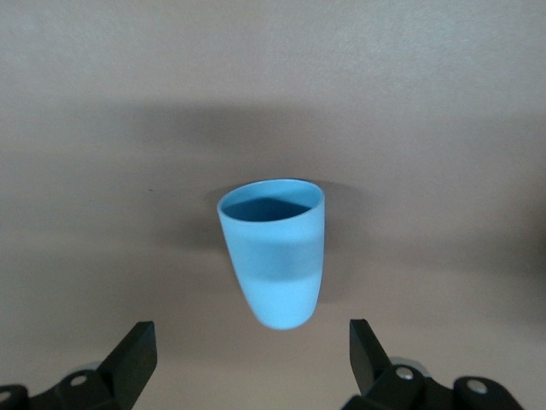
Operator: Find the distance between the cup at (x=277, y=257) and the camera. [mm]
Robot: ~235 millimeters.
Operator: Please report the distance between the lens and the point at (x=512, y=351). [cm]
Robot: ~31.2 centimeters.
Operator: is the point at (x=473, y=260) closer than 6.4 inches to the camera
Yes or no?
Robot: No.
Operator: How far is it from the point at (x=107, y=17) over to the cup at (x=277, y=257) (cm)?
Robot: ~22.3 centimeters.
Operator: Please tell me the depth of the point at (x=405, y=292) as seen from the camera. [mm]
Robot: ~304 millimeters.
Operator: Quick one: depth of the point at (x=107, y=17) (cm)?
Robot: ~25.0 centimeters.
